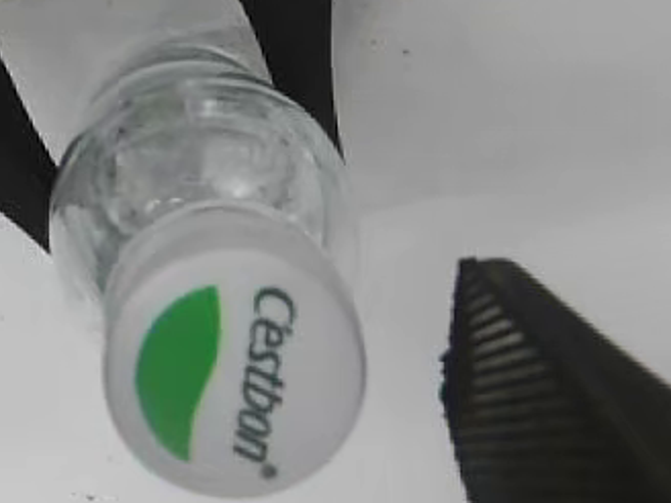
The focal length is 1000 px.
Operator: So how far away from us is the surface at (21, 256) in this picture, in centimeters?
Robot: 28.3 cm
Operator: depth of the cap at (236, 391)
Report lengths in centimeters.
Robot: 11.8 cm
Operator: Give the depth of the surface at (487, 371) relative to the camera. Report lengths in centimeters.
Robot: 11.1 cm
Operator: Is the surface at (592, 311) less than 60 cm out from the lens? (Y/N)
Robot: Y
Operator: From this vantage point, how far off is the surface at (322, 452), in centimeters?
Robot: 12.2 cm
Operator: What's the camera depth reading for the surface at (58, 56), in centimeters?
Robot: 27.1 cm
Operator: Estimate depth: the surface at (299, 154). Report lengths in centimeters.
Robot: 17.3 cm
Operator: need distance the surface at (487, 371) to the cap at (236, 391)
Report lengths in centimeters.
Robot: 2.9 cm
